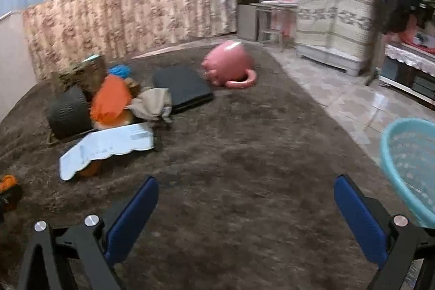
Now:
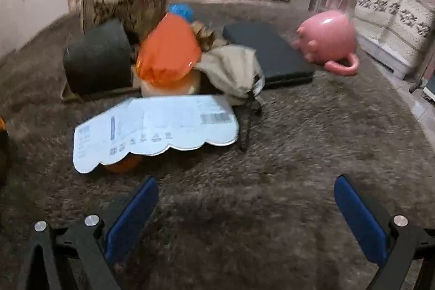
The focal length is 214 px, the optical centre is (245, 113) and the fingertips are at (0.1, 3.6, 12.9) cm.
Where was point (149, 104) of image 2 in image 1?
[100, 133]
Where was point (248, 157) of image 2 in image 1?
[160, 154]
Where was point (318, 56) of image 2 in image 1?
[221, 79]
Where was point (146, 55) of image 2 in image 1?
[97, 106]
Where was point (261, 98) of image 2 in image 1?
[169, 118]
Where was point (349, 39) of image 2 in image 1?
[242, 59]
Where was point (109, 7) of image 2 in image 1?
[69, 77]
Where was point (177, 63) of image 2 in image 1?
[114, 108]
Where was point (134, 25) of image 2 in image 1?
[87, 87]
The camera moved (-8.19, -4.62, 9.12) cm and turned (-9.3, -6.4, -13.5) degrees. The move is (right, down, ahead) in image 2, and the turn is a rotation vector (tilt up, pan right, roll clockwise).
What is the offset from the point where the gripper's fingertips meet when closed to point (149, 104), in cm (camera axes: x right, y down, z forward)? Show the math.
Same point in image 1: (100, 133)
Lens distortion: too large to triangulate
Depth ~ 15.5 cm
Right of the camera ~ -7.5 cm
Down from the camera ~ -0.7 cm
Offset = (right, down, depth) - fingertips = (-7.5, -0.7, 15.5) - (0.1, 3.6, 12.9) = (-7.6, -4.3, 2.6) cm
Between the fingers? no
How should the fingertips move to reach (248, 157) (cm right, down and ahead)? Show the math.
Same point in image 1: (160, 154)
Lens distortion: too large to triangulate
Depth ~ 16.3 cm
Right of the camera = (x - centre x) * depth / focal length = (248 - 245) * 16.3 / 214 = 0.2 cm
Down from the camera = (y - centre y) * depth / focal length = (157 - 113) * 16.3 / 214 = 3.4 cm
Offset = (right, down, depth) - fingertips = (0.2, 3.4, 16.3) - (0.1, 3.6, 12.9) = (0.1, -0.2, 3.4) cm
Between the fingers? no
